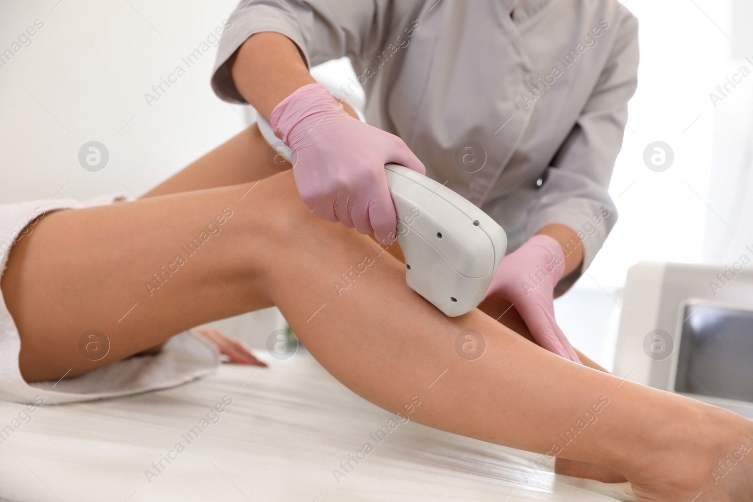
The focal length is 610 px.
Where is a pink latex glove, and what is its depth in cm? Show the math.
Position in the image: (340, 162)
Opposite edges: (289, 95), (396, 235)
Apparent size = √((396 − 289)² + (235 − 95)²) = 176 px
Real size ≈ 15.7 cm
Depth = focal length × real size / apparent size = 610 × 15.7 / 176 = 54.4 cm
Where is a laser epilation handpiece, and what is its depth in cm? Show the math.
Position in the image: (436, 236)
Opposite edges: (260, 116), (488, 283)
Apparent size = √((488 − 260)² + (283 − 116)²) = 283 px
Real size ≈ 23.0 cm
Depth = focal length × real size / apparent size = 610 × 23.0 / 283 = 49.6 cm
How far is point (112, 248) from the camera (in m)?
0.576
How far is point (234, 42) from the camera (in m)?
0.690
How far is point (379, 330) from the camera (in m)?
0.513
